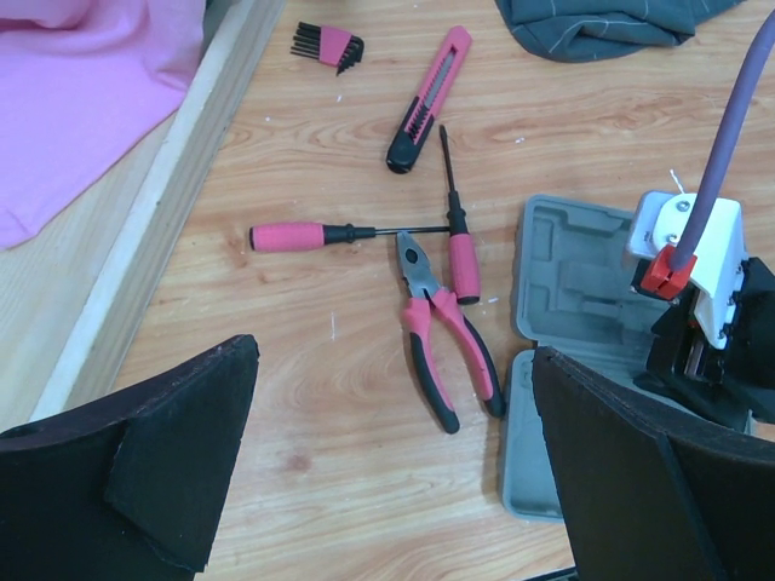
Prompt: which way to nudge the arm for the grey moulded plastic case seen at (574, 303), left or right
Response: right

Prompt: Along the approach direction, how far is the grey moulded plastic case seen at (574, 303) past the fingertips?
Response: 16.5 cm

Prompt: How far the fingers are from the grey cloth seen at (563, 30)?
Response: 40.6 cm

